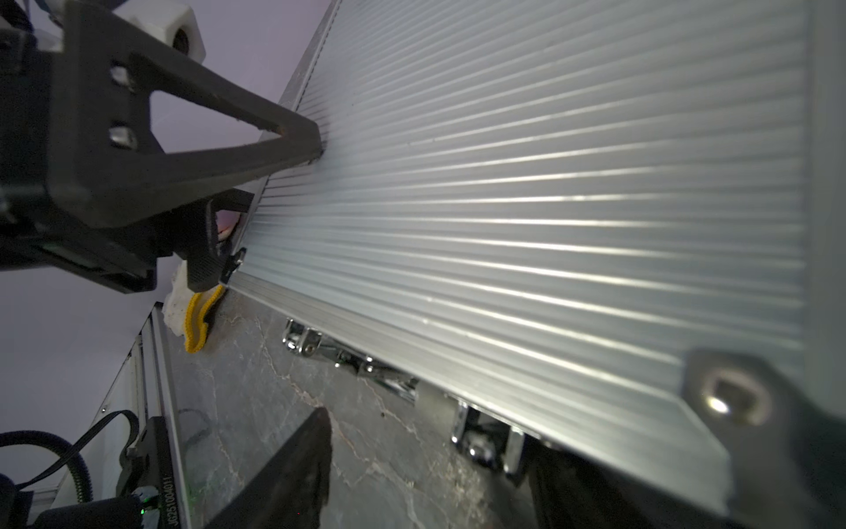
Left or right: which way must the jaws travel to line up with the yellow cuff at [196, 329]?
left

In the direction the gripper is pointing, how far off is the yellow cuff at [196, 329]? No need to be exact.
17 centimeters

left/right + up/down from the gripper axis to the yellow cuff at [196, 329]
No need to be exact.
left: 23 centimeters, down: 10 centimeters

